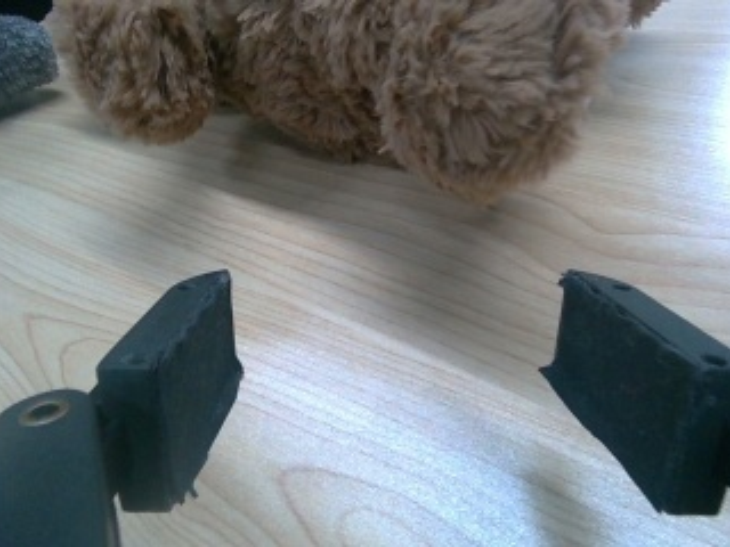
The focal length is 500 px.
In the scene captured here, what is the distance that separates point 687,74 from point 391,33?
16.0 cm

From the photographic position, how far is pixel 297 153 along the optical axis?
24.0 centimetres

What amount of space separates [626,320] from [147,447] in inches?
2.85

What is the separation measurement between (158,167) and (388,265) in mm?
149

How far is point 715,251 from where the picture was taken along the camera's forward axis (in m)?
0.156

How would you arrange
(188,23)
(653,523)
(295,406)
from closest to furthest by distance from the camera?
(653,523) → (295,406) → (188,23)

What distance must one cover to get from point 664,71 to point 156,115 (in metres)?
0.233

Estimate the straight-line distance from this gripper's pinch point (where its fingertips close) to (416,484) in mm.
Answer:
46

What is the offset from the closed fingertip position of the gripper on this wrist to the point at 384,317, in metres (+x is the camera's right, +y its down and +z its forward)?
(0.000, 0.008, 0.047)

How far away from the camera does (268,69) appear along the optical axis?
0.204m

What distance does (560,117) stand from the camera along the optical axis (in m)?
0.137

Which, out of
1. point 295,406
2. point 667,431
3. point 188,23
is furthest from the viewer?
point 188,23

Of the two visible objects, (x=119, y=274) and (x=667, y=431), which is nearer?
(x=667, y=431)

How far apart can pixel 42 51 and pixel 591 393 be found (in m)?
0.392

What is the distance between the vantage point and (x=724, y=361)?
66 millimetres

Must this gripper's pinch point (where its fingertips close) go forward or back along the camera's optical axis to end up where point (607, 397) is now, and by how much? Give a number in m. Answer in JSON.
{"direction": "back", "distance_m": 0.030}

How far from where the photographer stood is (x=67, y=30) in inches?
7.54

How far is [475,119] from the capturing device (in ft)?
0.473

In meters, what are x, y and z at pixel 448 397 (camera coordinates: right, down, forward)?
(0.023, 0.034, 0.136)

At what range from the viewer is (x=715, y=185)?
17.7cm

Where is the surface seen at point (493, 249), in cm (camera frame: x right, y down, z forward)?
(4.4, -0.8, 17.3)

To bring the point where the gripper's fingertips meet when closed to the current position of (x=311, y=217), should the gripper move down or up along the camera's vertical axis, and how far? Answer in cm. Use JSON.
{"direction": "up", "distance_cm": 2.9}

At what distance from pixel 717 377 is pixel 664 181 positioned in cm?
14.4

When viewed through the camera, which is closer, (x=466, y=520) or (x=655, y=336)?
(x=655, y=336)

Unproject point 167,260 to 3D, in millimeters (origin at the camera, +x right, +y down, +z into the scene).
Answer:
(-80, -5, 198)

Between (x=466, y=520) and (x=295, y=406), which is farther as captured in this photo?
(x=295, y=406)

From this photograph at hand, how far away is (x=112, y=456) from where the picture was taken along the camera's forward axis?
64 mm
